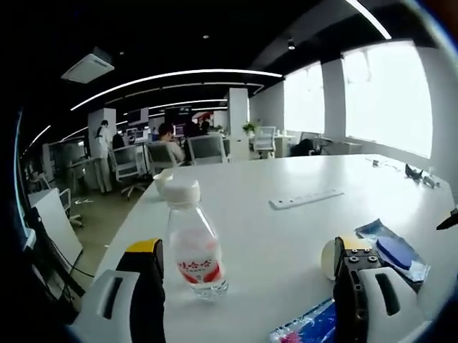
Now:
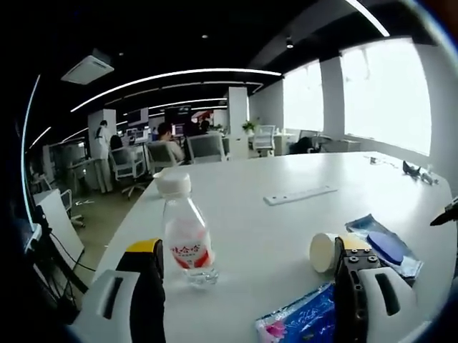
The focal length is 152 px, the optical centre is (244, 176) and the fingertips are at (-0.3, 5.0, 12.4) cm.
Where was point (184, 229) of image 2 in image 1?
[190, 239]
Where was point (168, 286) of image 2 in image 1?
[173, 298]
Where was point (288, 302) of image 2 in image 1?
[302, 312]
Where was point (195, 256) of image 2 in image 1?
[204, 271]
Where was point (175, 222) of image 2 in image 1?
[181, 232]
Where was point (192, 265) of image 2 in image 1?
[201, 280]
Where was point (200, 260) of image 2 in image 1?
[210, 275]
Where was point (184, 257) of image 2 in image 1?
[193, 272]
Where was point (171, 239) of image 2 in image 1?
[177, 251]
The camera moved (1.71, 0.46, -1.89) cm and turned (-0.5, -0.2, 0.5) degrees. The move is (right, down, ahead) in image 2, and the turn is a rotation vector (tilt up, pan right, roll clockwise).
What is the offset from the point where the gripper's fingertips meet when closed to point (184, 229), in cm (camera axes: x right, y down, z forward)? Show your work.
In image 1: (190, 239)
Lens distortion: too large to triangulate
Depth by eye: about 14.0 cm
Right of the camera: about -6.1 cm
Down from the camera: about 5.5 cm
From the fingertips = (right, down, depth) - fingertips = (-6.1, 5.5, 14.0) - (-0.3, 5.0, 12.4) = (-5.8, 0.5, 1.6) cm
Between the fingers? no
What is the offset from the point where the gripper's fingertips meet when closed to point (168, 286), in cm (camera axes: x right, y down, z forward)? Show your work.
In image 1: (173, 298)
Lens distortion: too large to triangulate
Depth by eye: about 17.2 cm
Right of the camera: about -12.1 cm
Down from the camera: about 17.7 cm
From the fingertips = (right, down, depth) - fingertips = (-12.1, 17.7, 17.2) - (-0.3, 5.0, 12.4) = (-11.8, 12.7, 4.8) cm
Between the fingers? no
